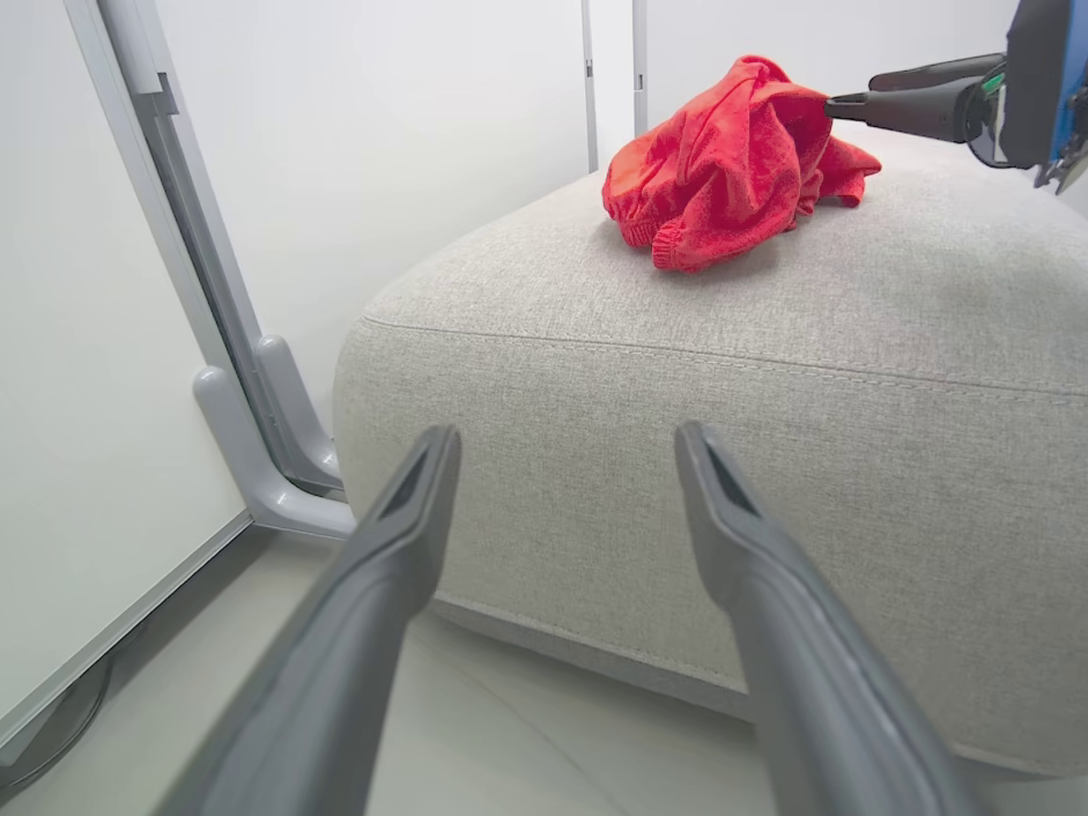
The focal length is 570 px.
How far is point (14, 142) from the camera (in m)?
0.388
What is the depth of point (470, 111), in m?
0.918
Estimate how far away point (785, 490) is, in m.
0.280
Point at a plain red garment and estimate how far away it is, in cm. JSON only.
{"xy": [735, 169], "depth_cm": 27.9}
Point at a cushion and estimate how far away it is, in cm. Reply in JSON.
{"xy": [977, 400], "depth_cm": 24.8}
